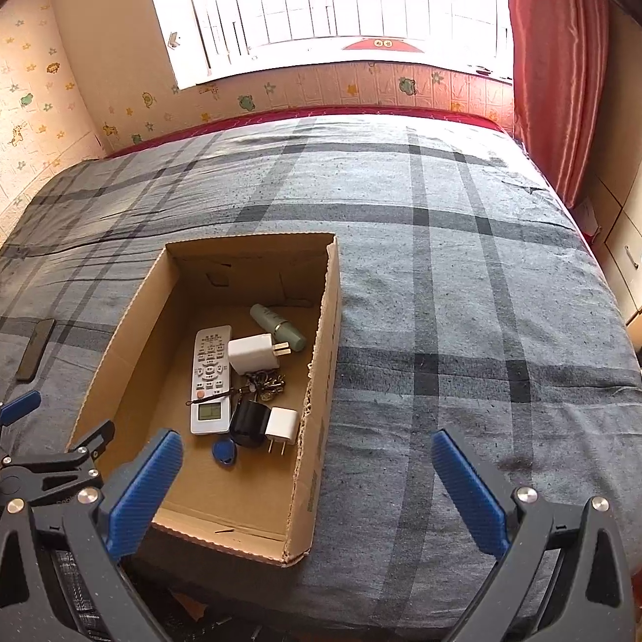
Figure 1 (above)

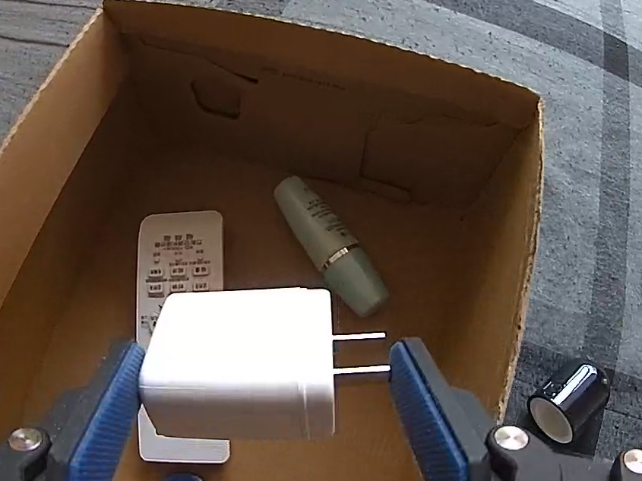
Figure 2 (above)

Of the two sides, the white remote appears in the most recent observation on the left.
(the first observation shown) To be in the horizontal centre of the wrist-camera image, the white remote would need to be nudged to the right.
